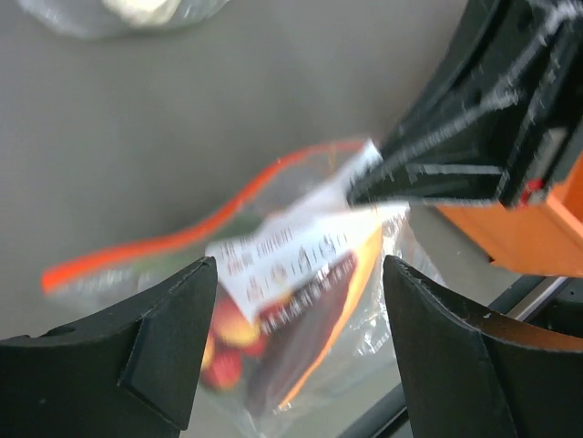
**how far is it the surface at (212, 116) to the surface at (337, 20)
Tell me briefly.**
Just about 0.224 meters.

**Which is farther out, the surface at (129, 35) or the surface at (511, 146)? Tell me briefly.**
The farther one is the surface at (129, 35).

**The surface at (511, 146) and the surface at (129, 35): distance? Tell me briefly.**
Just about 0.386 meters.

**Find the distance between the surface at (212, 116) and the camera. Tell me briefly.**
0.395 meters.

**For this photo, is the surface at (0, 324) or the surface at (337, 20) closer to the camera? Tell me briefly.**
The surface at (0, 324) is nearer.

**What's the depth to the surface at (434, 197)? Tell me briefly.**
Maybe 0.199 meters.

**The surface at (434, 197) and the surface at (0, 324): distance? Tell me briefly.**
My estimate is 0.365 meters.

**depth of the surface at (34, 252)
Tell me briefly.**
0.321 meters from the camera.

